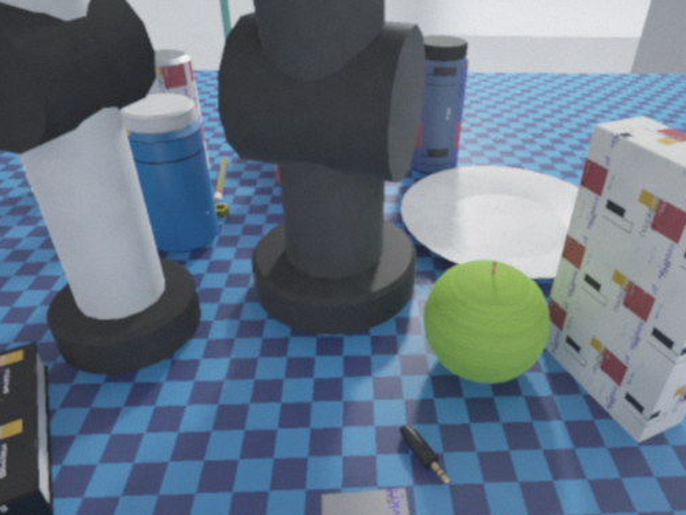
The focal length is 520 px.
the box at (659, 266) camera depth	0.265 m.
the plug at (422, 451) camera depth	0.301 m.
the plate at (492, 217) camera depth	0.521 m.
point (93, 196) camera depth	0.313 m.
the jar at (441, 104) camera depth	0.553 m.
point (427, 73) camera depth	0.538 m.
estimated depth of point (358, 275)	0.395 m.
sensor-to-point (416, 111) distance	0.367 m.
